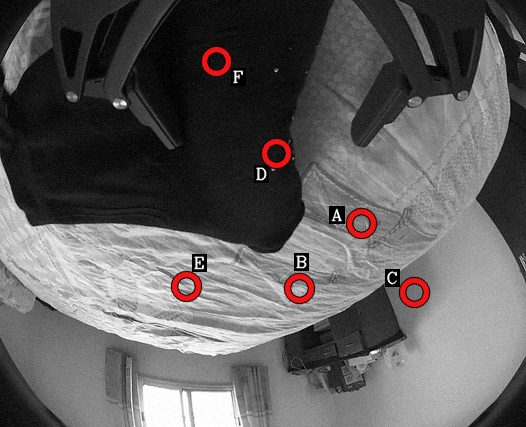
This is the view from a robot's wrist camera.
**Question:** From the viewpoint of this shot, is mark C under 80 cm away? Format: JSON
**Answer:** {"result": false}

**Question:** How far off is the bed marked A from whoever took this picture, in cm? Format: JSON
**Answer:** {"result_cm": 18}

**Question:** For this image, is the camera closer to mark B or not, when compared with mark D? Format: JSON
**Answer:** {"result": false}

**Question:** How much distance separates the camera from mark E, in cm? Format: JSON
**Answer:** {"result_cm": 26}

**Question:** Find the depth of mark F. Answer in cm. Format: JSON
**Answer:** {"result_cm": 7}

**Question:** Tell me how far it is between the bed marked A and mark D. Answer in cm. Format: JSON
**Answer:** {"result_cm": 14}

